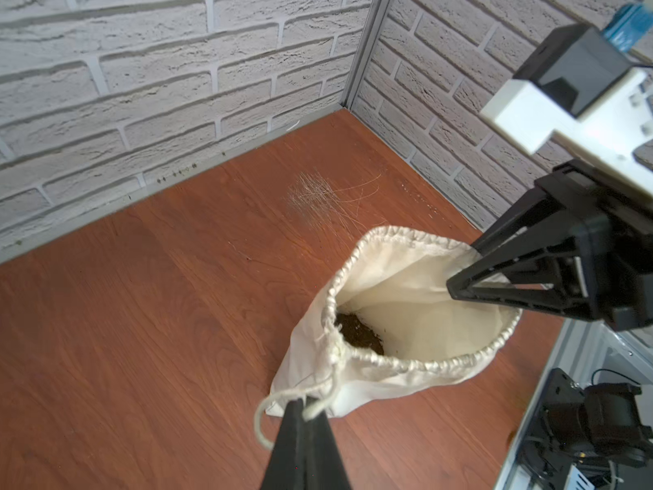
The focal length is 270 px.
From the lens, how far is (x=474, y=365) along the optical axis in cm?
16.8

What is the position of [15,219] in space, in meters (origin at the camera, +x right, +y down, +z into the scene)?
(-0.470, -0.037, 0.380)

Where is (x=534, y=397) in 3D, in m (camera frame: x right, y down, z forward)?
(0.369, 0.256, 0.513)

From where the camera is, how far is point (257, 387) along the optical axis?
0.390 m

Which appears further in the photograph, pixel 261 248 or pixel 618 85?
pixel 261 248

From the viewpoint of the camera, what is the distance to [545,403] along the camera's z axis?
1.647 feet

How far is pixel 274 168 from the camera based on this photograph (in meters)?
0.608

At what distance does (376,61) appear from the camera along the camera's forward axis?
727mm

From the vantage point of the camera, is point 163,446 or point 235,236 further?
point 235,236

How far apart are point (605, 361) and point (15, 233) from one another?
3.606 feet

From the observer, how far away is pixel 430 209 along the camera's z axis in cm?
67.6

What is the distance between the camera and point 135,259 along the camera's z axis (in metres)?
0.429

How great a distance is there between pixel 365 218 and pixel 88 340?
519 millimetres

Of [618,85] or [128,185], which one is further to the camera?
[128,185]

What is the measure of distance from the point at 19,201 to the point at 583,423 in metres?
0.886

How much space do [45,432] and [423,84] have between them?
0.881 m

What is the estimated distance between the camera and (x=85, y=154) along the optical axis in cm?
39.8

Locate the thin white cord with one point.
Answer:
(292, 392)
